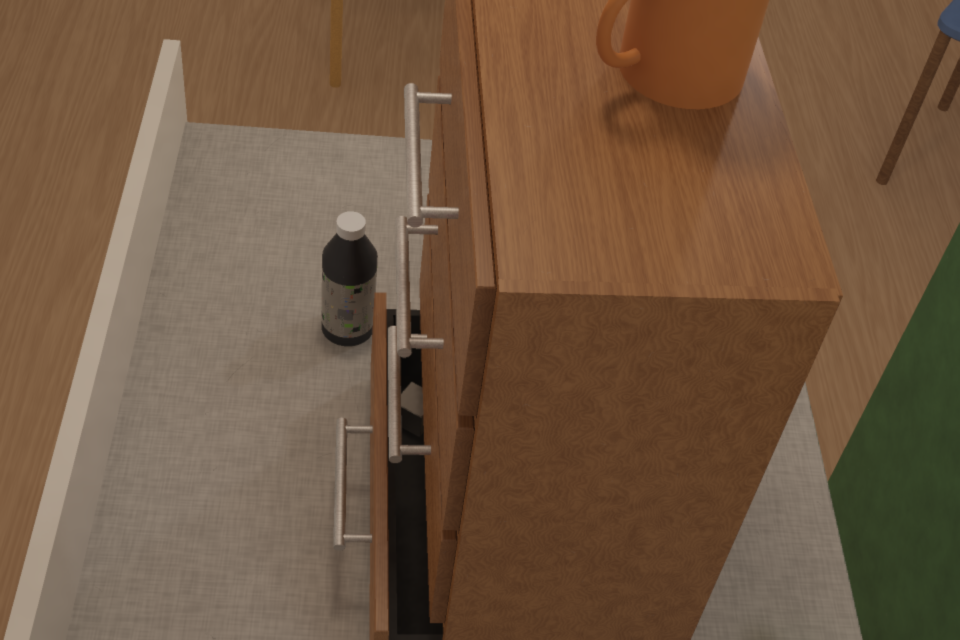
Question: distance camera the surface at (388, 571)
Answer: The surface at (388, 571) sits about 111.4 cm away.

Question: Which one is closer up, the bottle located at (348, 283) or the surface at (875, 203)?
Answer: That would be the bottle located at (348, 283).

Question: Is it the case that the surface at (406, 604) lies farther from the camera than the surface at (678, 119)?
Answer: yes

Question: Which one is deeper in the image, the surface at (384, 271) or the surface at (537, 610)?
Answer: The surface at (384, 271) is the farther one.

